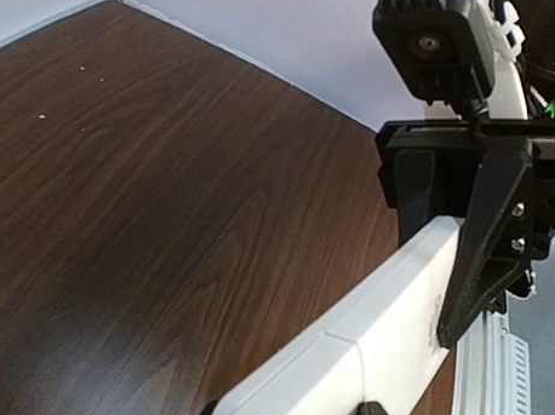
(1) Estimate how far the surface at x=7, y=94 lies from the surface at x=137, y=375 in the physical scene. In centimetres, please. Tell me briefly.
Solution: I get 36.2 cm.
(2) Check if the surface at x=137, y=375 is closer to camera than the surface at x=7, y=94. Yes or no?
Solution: Yes
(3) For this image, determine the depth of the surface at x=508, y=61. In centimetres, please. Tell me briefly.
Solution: Close to 14.1 cm.
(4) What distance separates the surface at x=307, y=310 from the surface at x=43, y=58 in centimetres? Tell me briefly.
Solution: Close to 46.6 cm.
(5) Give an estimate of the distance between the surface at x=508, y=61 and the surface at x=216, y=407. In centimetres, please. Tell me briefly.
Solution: That's roughly 16.1 cm.
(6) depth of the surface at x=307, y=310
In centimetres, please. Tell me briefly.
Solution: It's about 37.8 cm away.
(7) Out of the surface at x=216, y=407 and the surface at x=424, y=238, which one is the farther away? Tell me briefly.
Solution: The surface at x=424, y=238 is deeper.
